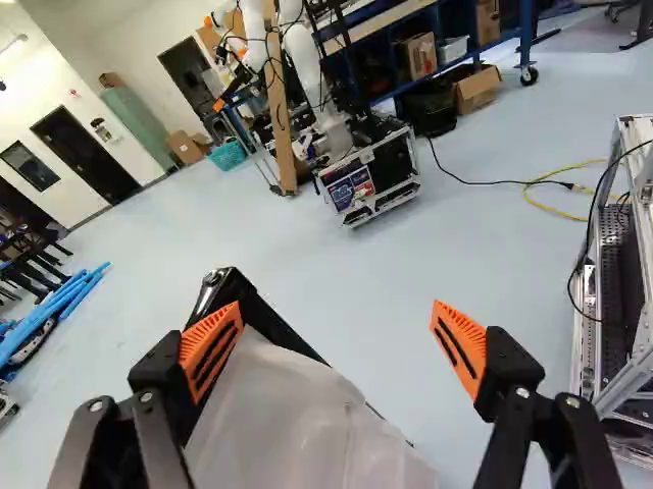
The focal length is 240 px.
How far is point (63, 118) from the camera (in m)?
4.801
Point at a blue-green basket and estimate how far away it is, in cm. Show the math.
Position in the image: (228, 155)
Edges: (215, 163), (241, 147)
Apparent size = sqrt((241 - 215)^2 + (163 - 147)^2) = 31 px
Physical size: about 48.3 cm
Depth = focal length * physical size / apparent size = 240 * 48.3 / 31 = 373.9 cm
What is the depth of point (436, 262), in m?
1.145
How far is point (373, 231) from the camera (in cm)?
147.1
